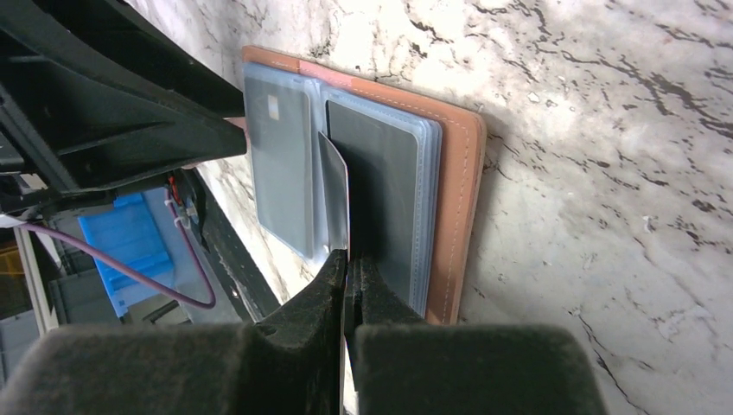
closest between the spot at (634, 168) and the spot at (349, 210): spot at (634, 168)
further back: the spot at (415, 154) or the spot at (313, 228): spot at (313, 228)
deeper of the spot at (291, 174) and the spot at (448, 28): spot at (291, 174)
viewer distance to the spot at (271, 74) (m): 0.18
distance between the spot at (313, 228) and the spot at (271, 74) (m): 0.08
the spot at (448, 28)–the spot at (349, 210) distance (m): 0.08
